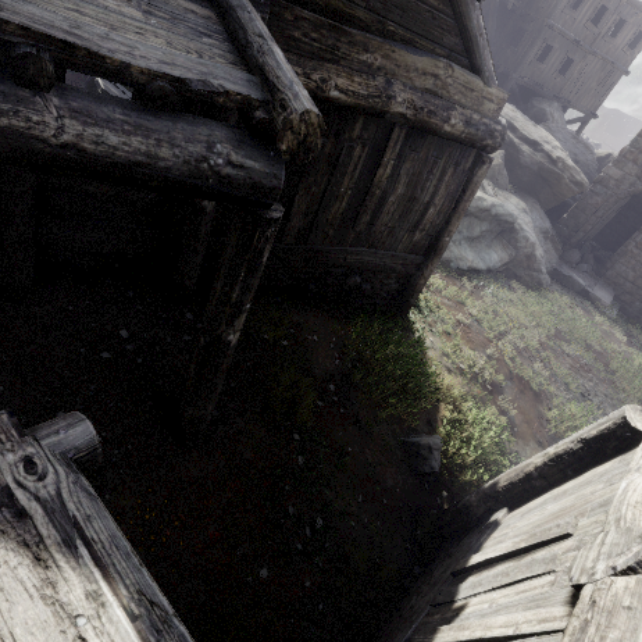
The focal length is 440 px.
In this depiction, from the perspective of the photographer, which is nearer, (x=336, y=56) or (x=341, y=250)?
(x=336, y=56)

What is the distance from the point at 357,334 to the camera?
7642mm

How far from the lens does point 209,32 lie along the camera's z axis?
3.96 m

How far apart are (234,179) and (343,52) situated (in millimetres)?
3097

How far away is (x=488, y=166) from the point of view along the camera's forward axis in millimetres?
7771

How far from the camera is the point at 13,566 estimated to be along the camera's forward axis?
52.9 inches

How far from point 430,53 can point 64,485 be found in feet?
21.6

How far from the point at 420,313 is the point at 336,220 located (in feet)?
12.5

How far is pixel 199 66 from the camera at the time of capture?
11.0ft

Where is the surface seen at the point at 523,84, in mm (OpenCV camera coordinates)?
(12293, -14489, 29167)

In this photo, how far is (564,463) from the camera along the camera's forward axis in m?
5.28

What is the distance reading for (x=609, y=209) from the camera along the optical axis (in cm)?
2085

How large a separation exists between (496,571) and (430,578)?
1935mm

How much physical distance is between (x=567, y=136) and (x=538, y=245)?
12.7 meters

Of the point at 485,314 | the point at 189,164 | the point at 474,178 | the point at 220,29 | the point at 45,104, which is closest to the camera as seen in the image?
the point at 45,104

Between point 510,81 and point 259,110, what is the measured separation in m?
30.6

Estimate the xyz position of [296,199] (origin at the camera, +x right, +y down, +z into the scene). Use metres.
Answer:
(-0.38, -1.74, 6.53)

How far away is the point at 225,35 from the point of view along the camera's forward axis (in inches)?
162

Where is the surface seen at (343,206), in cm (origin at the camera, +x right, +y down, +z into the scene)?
(33, -176, 707)

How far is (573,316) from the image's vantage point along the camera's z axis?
1685 cm

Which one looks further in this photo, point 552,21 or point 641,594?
point 552,21

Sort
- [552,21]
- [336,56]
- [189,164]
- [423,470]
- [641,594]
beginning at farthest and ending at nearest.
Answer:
[552,21] → [423,470] → [336,56] → [189,164] → [641,594]

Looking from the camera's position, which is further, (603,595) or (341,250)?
(341,250)
